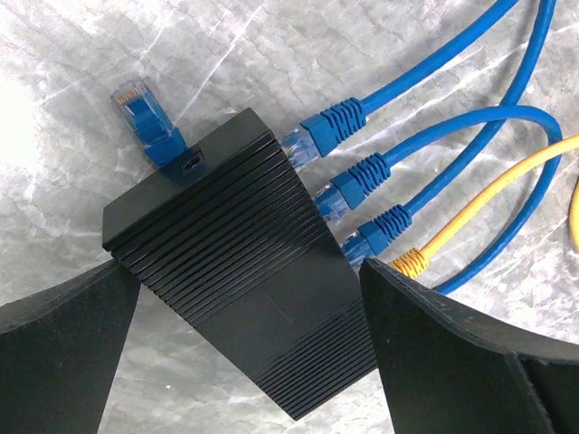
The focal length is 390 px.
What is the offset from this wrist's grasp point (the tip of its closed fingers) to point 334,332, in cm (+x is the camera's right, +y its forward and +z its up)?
(3.5, 2.8, -3.3)

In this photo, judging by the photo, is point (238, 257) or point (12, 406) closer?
point (12, 406)

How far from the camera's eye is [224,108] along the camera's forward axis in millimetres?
153

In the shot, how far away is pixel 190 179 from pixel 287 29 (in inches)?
2.83

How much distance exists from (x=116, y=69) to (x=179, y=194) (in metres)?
0.053

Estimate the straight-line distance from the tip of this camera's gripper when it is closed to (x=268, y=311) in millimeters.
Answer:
23

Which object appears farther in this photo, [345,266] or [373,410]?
[373,410]

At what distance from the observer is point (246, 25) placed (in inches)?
5.68

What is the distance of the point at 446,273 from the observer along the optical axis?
23.9 centimetres

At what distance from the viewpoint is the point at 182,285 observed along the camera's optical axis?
0.139 meters

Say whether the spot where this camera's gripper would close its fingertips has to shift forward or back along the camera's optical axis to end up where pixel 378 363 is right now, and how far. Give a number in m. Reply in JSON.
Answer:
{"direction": "back", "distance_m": 0.020}

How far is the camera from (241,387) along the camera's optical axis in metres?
0.216

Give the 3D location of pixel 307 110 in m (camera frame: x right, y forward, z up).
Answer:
(0.007, 0.166, 0.045)

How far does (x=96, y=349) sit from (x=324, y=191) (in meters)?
0.102

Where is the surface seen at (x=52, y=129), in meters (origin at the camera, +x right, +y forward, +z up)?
(-0.085, 0.134, 0.031)

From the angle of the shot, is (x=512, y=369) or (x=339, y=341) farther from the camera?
(x=339, y=341)

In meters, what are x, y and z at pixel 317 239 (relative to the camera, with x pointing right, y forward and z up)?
(0.011, 0.149, -0.008)

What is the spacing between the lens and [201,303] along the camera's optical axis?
14.6 centimetres

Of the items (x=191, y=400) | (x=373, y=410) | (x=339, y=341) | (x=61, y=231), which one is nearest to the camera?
(x=61, y=231)

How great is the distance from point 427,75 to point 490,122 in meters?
0.044

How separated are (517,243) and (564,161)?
55mm

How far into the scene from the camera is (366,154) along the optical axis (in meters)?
0.185

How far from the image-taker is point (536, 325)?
298 mm

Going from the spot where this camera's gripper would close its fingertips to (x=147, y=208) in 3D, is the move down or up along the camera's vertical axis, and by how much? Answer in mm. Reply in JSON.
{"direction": "up", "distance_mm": 21}

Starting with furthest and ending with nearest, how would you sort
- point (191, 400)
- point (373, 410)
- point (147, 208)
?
point (373, 410), point (191, 400), point (147, 208)

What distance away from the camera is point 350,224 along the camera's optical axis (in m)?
0.198

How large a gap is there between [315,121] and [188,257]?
70mm
